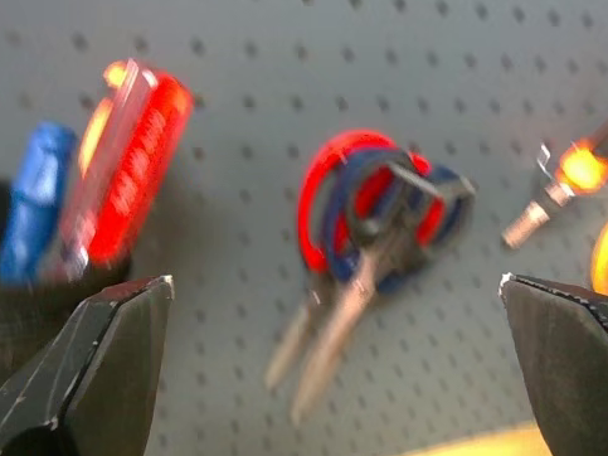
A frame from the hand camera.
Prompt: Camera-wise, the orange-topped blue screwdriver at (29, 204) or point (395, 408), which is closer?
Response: the orange-topped blue screwdriver at (29, 204)

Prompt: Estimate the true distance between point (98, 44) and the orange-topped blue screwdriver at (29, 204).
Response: 7.8 centimeters

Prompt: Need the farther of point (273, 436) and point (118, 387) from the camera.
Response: point (273, 436)

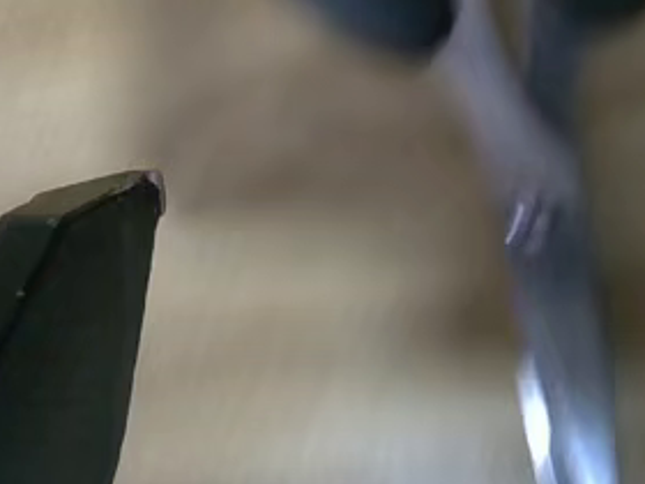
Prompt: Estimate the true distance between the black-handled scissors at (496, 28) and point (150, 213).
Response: 4.5 centimeters

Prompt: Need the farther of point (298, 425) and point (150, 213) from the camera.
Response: point (298, 425)

